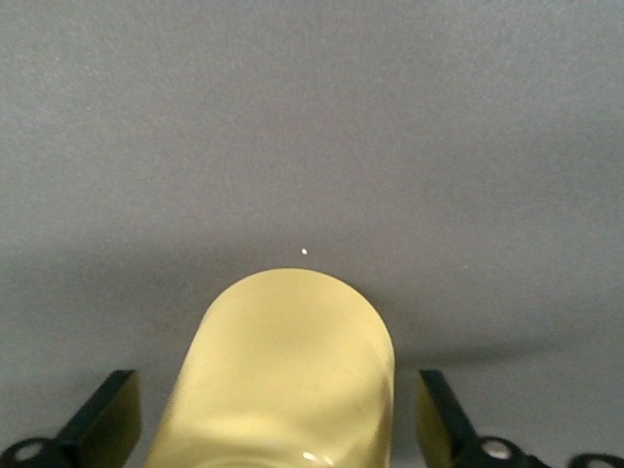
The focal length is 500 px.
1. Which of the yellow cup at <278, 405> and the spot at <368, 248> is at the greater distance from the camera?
spot at <368, 248>
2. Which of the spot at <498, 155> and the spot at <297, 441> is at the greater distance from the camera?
spot at <498, 155>
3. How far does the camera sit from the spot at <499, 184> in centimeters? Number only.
17.2
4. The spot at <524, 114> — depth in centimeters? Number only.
16.7
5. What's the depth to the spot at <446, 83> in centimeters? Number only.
16.6
